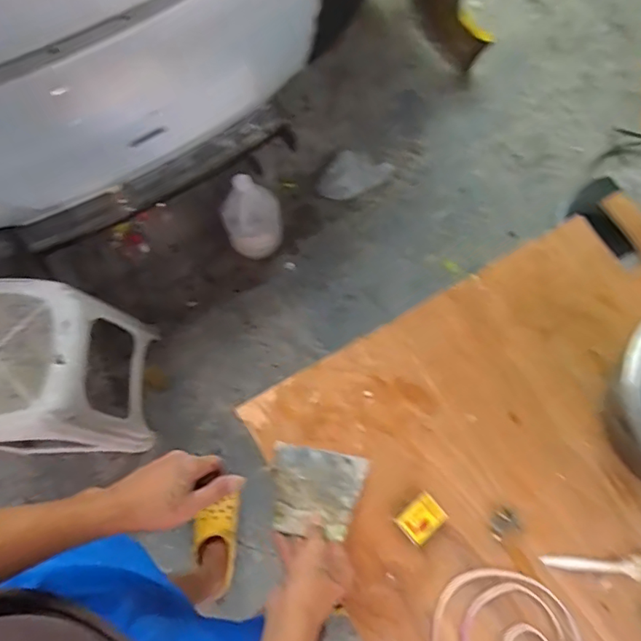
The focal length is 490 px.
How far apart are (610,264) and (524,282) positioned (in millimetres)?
131

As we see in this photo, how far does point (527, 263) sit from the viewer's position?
0.665 meters

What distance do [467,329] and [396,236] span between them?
91.6 cm

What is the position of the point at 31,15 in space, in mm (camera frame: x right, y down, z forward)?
(-456, -481, 773)

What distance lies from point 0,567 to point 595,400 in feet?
2.112

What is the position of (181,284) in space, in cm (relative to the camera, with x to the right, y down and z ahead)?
(-42.0, -10.9, 147.6)

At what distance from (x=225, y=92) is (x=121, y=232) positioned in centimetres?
54.4

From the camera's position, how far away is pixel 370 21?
1708 mm

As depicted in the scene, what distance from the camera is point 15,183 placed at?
37.20 inches

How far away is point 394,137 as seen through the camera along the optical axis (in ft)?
5.315

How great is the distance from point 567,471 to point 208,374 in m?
1.026

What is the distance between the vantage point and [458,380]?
2.063 feet

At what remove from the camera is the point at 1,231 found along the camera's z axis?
3.646 feet

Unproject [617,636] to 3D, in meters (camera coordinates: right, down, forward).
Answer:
(0.336, 0.358, 0.554)

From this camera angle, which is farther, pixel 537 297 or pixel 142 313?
pixel 142 313

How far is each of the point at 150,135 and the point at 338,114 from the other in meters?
0.787

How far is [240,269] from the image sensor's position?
1.477 m

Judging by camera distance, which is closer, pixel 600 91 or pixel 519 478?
pixel 519 478

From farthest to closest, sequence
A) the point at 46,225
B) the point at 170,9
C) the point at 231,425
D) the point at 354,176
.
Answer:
the point at 354,176 → the point at 231,425 → the point at 46,225 → the point at 170,9

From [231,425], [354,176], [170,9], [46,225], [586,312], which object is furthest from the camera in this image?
[354,176]

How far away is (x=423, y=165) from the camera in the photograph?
1.588m

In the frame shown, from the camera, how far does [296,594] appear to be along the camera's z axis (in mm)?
456

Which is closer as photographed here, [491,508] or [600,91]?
[491,508]
